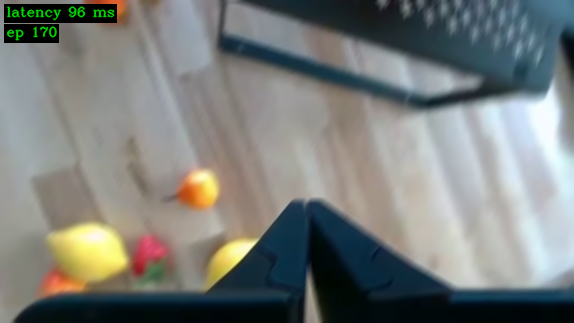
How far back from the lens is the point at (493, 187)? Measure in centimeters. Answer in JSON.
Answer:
{"result_cm": 38.6}
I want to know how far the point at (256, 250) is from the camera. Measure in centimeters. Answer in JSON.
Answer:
{"result_cm": 7.2}
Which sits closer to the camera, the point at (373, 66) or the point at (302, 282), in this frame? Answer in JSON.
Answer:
{"result": "point at (302, 282)"}
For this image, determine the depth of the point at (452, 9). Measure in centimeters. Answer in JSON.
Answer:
{"result_cm": 22.0}
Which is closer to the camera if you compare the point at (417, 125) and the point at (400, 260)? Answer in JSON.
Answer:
{"result": "point at (400, 260)"}
